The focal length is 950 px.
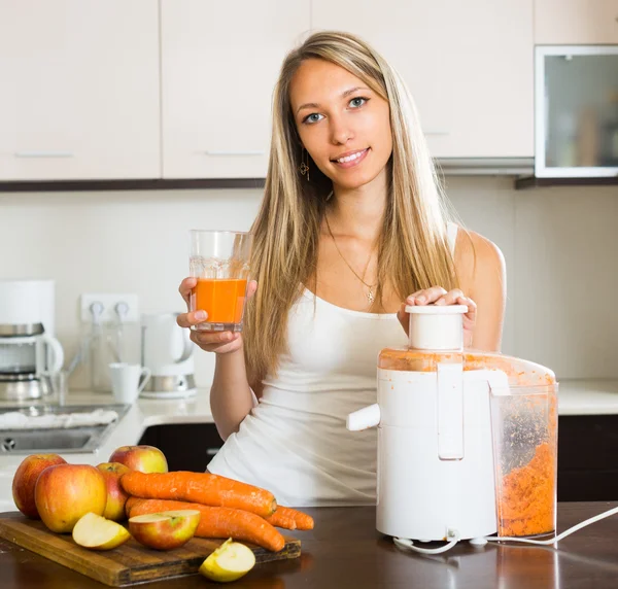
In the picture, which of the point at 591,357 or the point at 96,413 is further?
the point at 591,357

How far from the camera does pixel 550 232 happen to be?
10.00ft

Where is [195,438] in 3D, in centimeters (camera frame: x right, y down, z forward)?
(-31, 39, 256)

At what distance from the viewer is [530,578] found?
37.7 inches

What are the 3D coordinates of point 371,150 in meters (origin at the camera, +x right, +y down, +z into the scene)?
(0.11, -0.24, 1.61)

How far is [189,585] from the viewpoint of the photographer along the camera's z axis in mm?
946

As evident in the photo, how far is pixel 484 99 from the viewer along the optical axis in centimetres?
271

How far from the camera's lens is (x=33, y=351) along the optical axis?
2.87m

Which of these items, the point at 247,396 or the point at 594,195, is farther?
the point at 594,195

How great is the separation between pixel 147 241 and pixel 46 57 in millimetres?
651

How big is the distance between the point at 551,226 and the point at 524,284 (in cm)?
21

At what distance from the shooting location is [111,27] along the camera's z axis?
2.69m

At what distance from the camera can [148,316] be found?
2850 millimetres

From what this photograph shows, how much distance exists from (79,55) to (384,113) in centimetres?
136

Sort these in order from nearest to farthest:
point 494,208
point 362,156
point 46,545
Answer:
point 46,545 < point 362,156 < point 494,208

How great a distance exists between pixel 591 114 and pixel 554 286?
59 cm

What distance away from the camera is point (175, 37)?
269 cm

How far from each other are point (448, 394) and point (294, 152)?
81 centimetres

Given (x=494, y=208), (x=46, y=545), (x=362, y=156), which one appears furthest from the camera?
(x=494, y=208)

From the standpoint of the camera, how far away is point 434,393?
3.46 ft

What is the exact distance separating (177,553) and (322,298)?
75cm

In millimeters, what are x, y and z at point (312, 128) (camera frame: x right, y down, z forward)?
(6, -288, 1642)

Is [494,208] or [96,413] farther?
[494,208]
